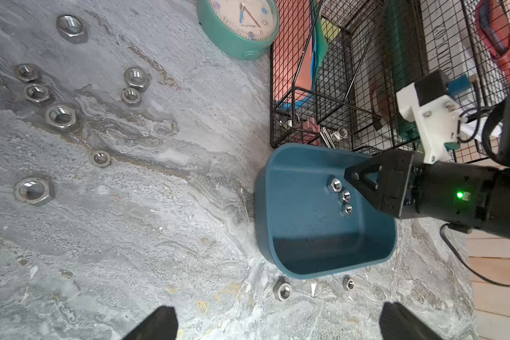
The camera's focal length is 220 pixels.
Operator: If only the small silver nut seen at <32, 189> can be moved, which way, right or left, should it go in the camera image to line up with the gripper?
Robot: right
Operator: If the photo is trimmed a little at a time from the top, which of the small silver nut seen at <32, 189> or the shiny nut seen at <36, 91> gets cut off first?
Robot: the shiny nut
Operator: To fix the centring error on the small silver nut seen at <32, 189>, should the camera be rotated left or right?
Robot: left
